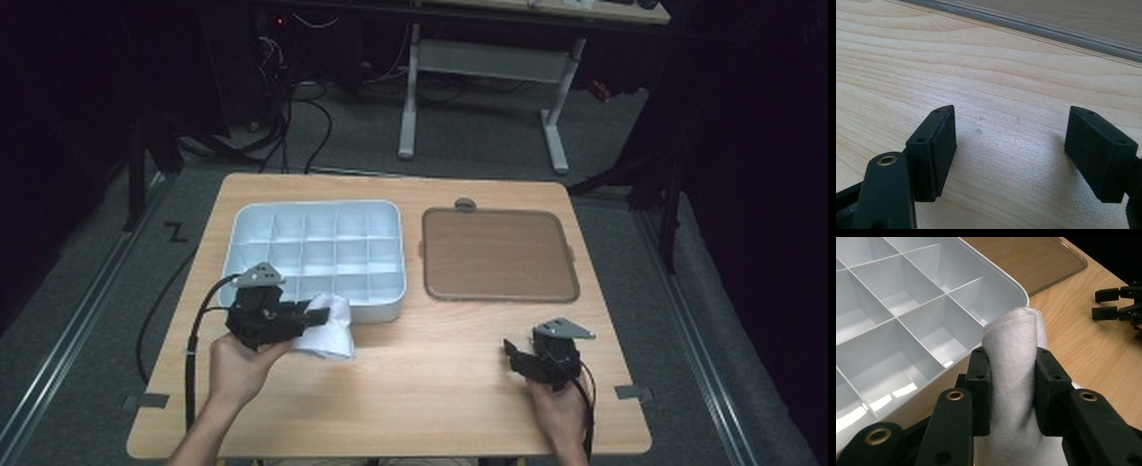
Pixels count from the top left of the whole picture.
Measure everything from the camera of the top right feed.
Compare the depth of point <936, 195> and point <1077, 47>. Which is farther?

point <1077, 47>

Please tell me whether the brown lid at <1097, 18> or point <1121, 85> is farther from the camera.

the brown lid at <1097, 18>

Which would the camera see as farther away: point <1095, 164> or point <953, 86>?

point <953, 86>

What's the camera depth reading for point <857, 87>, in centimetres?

13.0 centimetres

